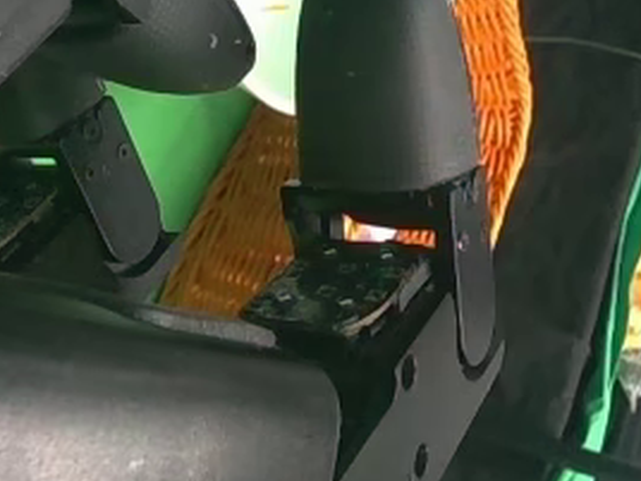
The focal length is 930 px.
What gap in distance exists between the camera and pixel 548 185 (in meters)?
1.036

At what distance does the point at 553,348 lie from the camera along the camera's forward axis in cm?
95.2

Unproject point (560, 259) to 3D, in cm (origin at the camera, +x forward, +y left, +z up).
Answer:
(99.3, -25.8, -2.0)

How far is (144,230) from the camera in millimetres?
176

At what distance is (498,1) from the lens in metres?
0.487

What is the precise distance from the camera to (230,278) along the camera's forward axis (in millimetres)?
383

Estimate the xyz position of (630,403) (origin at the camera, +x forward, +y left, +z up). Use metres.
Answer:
(1.106, -0.368, -0.192)

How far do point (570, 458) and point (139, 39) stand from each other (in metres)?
0.818

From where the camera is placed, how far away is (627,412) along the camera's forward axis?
44.63 inches

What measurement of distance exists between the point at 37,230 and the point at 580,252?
2.932ft

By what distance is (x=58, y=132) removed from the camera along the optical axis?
6.17 inches

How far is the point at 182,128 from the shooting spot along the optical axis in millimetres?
388

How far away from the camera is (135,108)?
14.11 inches

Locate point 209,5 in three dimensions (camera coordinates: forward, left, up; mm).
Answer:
(142, 17, 36)
